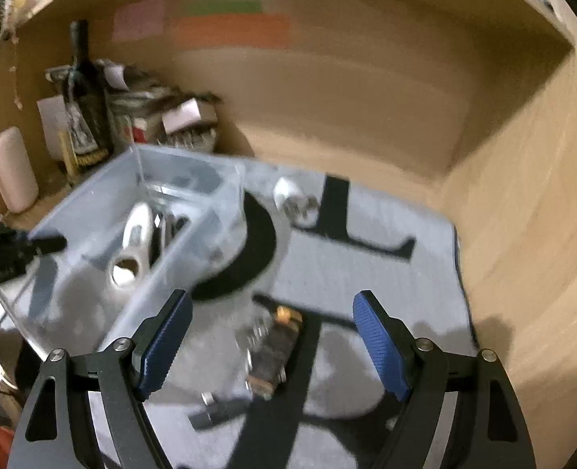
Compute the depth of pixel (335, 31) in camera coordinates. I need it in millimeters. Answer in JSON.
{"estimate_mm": 277}
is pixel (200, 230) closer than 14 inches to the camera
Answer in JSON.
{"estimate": true}
